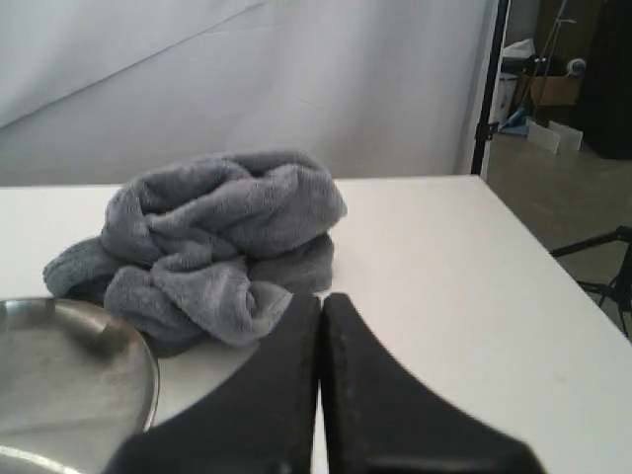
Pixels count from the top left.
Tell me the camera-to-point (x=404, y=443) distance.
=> Point (x=404, y=443) is at a depth of 5.5 centimetres.
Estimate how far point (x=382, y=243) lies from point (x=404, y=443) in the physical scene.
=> The estimated distance from point (x=382, y=243) to point (x=404, y=443) is 49.9 centimetres.
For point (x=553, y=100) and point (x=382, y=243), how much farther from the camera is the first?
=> The depth gap between point (x=382, y=243) and the farther point (x=553, y=100) is 285.4 centimetres.
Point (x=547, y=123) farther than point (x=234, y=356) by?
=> The camera's distance to point (x=547, y=123) is greater than its distance to point (x=234, y=356) by 269.2 centimetres.
